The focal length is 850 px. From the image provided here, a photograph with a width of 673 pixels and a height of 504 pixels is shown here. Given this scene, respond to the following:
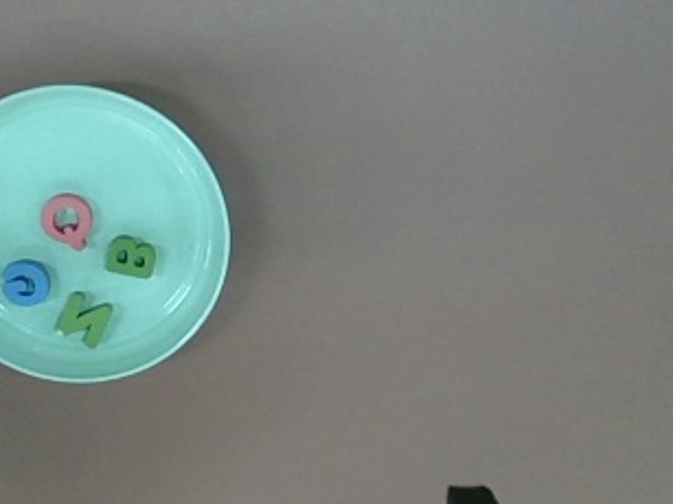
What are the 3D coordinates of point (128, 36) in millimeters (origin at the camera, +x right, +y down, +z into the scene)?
(-131, -136, 515)

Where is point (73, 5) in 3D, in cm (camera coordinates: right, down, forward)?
(-16.3, -15.3, 50.5)

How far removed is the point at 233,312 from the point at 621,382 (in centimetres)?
28.1

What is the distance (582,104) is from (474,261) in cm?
12.5

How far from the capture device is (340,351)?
0.600 m

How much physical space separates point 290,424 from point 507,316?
6.69 inches

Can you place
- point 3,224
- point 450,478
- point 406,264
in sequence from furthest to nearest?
1. point 450,478
2. point 406,264
3. point 3,224

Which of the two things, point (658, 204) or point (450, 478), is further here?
point (450, 478)

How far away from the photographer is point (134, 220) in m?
0.550

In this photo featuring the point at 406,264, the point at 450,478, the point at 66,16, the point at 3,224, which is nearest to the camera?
the point at 66,16

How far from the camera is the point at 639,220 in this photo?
59.4cm

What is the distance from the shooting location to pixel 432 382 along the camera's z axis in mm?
616

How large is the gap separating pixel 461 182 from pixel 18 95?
289mm

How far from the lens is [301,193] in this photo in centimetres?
56.1

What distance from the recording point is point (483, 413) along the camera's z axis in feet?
2.060

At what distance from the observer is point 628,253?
1.971 ft

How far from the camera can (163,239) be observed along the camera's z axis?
556 millimetres

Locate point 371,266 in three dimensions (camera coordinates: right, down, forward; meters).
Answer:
(0.022, 0.009, 0.582)

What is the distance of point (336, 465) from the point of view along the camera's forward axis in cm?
62.8

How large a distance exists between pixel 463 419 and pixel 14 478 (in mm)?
326

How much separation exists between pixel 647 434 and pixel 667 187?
0.186 m

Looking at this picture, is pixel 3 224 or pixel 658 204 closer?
pixel 3 224

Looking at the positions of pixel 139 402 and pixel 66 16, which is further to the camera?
pixel 139 402
